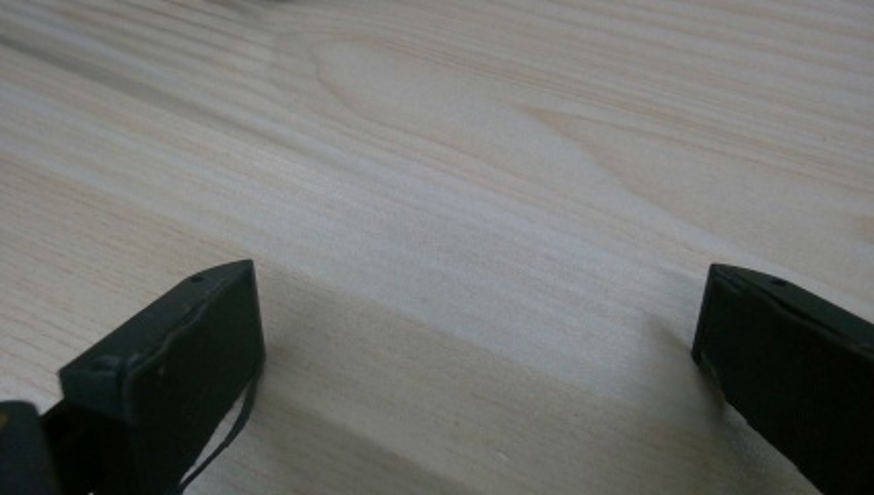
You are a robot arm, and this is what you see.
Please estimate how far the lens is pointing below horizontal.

63 deg.

